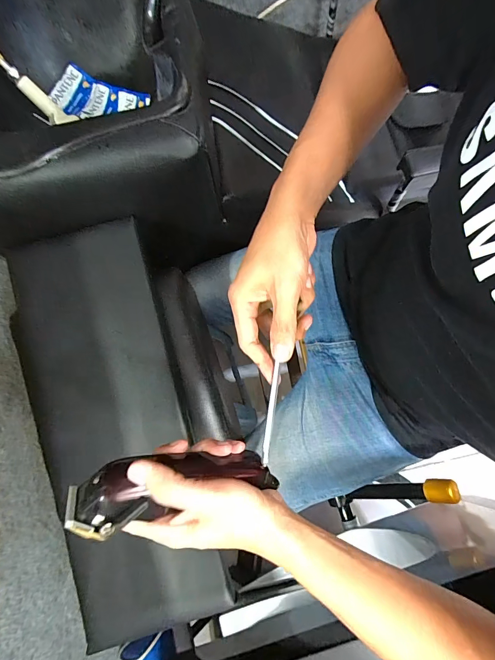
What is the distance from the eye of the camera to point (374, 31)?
0.332 metres

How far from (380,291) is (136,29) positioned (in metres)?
0.690

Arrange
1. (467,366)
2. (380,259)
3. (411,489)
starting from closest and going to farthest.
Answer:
(467,366) → (380,259) → (411,489)

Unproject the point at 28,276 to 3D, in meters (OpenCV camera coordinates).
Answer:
(-0.348, -0.085, 0.556)

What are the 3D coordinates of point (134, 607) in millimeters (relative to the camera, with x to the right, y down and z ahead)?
(-152, 376, 476)

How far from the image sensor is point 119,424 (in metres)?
0.518

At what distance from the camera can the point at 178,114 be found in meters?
0.461

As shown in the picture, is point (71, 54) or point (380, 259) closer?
point (380, 259)

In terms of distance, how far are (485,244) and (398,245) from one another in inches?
8.05

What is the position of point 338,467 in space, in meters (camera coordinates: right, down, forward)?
(0.140, 0.211, 0.535)

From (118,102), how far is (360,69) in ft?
1.749

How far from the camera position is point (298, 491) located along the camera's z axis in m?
0.555

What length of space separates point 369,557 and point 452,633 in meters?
0.072

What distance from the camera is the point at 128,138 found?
18.03 inches

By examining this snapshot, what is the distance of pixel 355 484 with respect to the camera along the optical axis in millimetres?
559

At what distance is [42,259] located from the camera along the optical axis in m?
0.545

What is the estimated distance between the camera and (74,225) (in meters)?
0.540

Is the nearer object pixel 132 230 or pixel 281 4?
pixel 132 230

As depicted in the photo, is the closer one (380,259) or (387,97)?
(387,97)

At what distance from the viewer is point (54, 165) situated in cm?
45.5

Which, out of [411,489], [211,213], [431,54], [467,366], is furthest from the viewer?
[211,213]

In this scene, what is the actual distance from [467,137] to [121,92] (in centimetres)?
64.8

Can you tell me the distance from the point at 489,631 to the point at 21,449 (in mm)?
640
